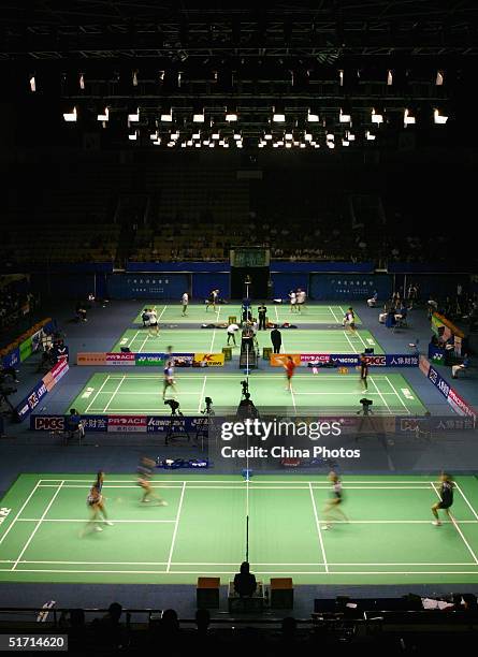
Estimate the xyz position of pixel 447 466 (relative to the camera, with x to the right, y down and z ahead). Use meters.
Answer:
(6.01, 3.98, 24.80)

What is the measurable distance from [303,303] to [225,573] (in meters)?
37.1

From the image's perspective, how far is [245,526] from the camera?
21.0 m

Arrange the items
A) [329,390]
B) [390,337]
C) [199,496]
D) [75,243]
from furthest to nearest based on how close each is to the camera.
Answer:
[75,243], [390,337], [329,390], [199,496]

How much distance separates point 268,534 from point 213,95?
53.3 feet

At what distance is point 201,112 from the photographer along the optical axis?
2603 cm

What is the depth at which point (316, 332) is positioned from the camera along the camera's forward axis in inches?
1806

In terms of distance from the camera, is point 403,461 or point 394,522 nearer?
point 394,522

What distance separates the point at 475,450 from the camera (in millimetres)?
26000

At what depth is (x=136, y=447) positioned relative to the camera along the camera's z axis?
26438mm

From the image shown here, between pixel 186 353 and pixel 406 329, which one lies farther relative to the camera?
pixel 406 329

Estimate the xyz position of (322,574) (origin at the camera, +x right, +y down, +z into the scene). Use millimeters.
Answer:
(1797, 5286, 18438)

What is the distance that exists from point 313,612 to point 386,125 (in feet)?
124

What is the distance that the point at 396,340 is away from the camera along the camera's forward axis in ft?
140

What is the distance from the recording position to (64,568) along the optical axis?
18.7 metres

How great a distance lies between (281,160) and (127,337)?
28.3 m

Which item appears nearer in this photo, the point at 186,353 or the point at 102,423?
the point at 102,423

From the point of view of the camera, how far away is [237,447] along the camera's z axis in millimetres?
17406

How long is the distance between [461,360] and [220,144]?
2357cm

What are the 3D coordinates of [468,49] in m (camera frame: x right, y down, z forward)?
(6.92, -8.39, 25.89)

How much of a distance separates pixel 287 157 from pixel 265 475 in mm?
45838

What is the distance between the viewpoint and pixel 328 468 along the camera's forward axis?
2502cm

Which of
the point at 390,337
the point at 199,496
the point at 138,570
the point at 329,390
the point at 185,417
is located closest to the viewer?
the point at 138,570
